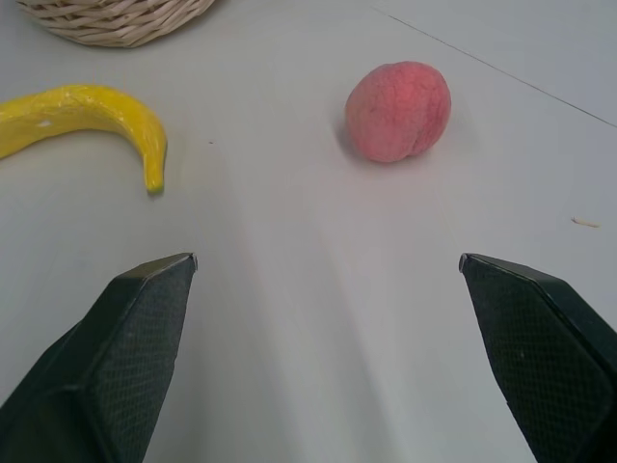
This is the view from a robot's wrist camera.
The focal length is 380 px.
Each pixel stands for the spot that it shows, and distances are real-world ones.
As the crow flies, pixel <316, 319> to pixel <180, 169> is 13.3 cm.
From where the picture was taken, pixel <415, 148> is about 22.2 cm away.
Between pixel <577, 213> and pixel <135, 386>, the nearer to the camera turns out to be pixel <135, 386>.
The distance between the lens and pixel <316, 319> is 19.6 cm.
Pixel <180, 169> lies at roughly 24.9 cm from the camera.
The straight-line distance between pixel <310, 180> and pixel <196, 189> is 7.3 cm.
The camera sees pixel <196, 189> at a depth of 24.1 cm.
